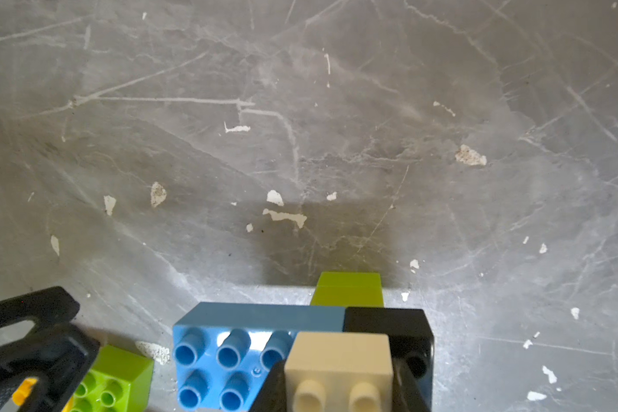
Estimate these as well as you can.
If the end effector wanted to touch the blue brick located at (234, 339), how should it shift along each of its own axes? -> Left 4 cm / up 0 cm / forward 1 cm
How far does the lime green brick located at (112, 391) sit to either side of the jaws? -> Left 12 cm
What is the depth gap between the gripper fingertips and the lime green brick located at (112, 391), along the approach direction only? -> 3 cm
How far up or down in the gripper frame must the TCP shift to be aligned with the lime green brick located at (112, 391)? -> Down 6 cm
